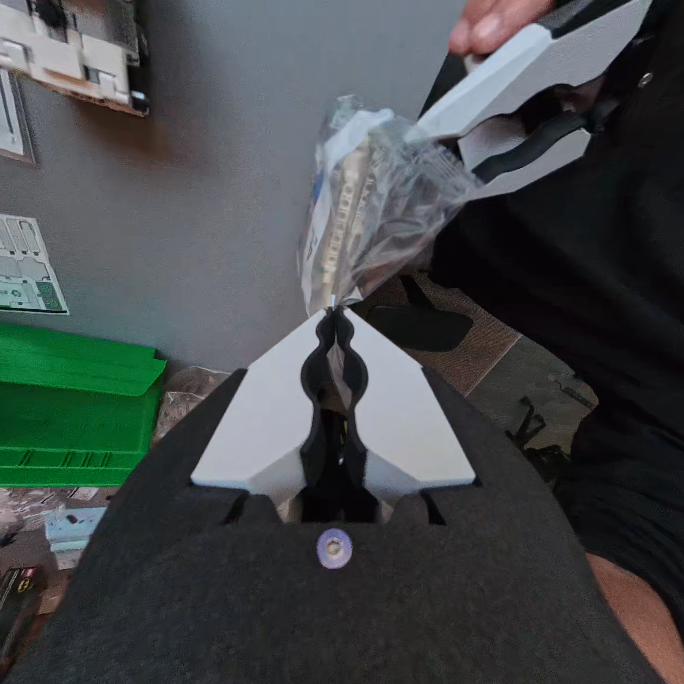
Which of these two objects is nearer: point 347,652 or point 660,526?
point 347,652

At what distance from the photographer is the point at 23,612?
0.820 metres

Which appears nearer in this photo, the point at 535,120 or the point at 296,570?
the point at 296,570

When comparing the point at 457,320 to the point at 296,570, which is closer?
the point at 296,570

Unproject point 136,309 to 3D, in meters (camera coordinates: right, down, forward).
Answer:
(-0.270, -0.042, 0.383)

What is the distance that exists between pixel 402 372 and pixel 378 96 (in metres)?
0.333

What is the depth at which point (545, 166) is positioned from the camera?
17.9cm

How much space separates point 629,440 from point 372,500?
69.6 cm

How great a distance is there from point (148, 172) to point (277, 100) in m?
0.148

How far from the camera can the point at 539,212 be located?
368 millimetres

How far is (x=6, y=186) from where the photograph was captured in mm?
279

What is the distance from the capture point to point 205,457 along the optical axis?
0.068 meters

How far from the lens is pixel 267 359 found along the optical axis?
100mm

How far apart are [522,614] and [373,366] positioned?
2.58 inches

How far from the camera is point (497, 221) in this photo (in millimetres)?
417

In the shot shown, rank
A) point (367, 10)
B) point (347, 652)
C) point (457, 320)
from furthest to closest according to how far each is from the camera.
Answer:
point (457, 320) > point (367, 10) > point (347, 652)

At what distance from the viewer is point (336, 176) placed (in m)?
0.128

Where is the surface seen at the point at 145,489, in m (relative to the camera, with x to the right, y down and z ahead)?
(-0.042, 0.031, 0.061)

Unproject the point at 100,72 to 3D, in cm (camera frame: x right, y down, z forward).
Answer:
(-16.4, -18.3, 20.0)

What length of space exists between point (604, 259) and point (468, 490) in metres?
0.406

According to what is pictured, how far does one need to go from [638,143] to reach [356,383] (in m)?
0.400

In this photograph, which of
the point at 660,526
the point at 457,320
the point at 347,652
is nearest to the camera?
the point at 347,652

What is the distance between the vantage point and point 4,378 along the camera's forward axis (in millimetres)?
295
